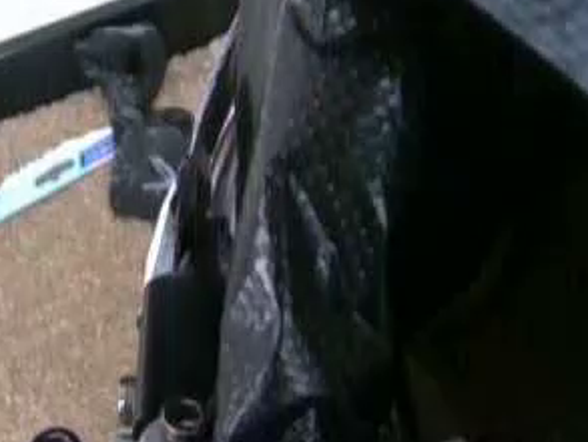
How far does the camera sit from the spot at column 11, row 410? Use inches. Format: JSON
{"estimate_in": 15.0}
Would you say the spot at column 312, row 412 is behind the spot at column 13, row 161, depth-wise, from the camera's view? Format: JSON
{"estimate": false}
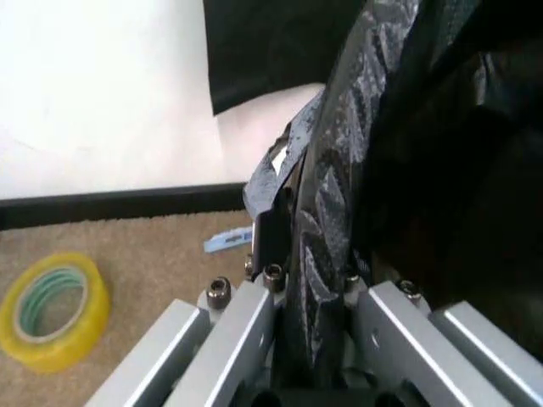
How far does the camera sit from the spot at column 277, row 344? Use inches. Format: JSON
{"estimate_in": 3.7}
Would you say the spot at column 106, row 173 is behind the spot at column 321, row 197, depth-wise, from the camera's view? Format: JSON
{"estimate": true}
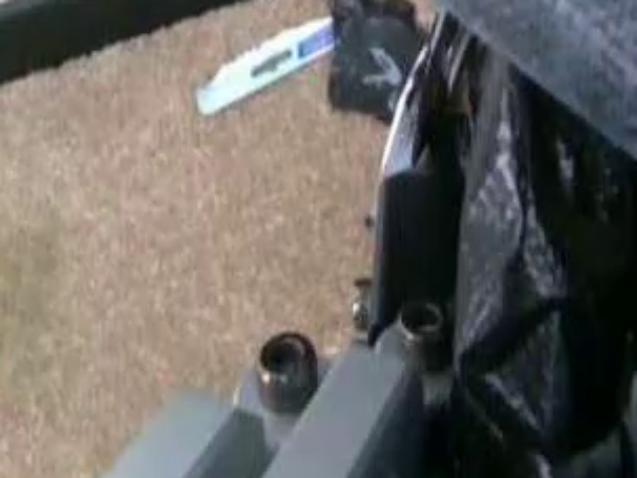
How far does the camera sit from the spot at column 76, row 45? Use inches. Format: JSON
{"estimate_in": 19.9}
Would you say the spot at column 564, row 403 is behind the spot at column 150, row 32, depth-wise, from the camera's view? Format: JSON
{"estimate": false}
